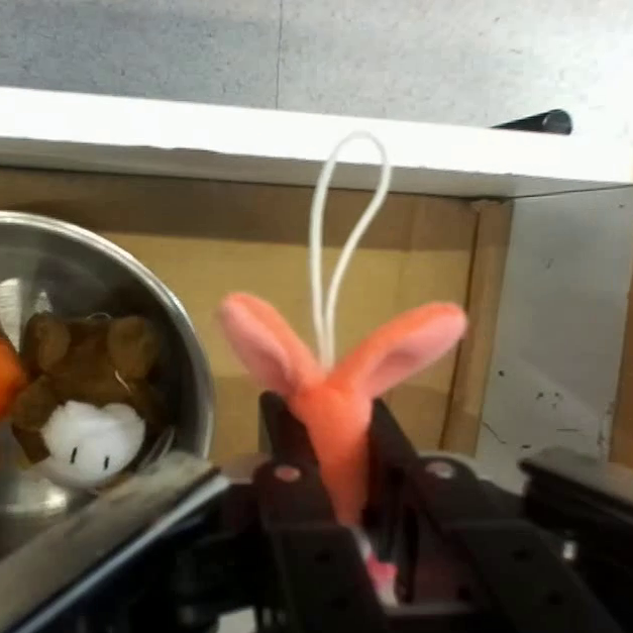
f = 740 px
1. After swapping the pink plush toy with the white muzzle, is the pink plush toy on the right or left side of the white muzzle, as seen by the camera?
left
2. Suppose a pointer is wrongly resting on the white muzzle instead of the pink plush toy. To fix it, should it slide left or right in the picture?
right
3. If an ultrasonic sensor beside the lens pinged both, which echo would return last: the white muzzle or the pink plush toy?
the white muzzle
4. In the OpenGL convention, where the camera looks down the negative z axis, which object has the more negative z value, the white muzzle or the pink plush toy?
the white muzzle
